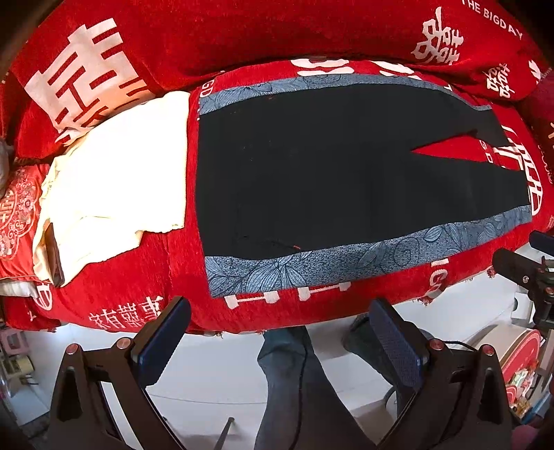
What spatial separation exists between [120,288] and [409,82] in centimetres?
74.2

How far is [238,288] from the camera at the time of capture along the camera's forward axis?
0.282 metres

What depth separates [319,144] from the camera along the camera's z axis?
29.6 centimetres

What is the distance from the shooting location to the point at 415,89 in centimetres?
31.3

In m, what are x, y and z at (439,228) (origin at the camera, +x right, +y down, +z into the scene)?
(0.255, -0.011, 0.269)

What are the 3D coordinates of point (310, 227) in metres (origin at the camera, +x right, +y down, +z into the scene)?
(0.041, -0.010, 0.278)

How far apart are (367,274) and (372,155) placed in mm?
176

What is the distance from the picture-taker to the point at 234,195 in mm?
296

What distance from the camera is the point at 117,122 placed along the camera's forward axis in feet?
1.159

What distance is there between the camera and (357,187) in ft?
0.916

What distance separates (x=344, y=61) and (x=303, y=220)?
0.406m

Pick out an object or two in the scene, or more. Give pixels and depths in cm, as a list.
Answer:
- cream cloth [114,180]: 32.7 cm

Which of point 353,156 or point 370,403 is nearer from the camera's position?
point 353,156

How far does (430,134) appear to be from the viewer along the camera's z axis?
292 mm

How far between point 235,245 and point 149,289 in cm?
19.2

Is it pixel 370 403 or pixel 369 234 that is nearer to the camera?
pixel 369 234

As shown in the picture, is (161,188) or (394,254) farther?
(161,188)

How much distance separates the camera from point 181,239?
320 millimetres
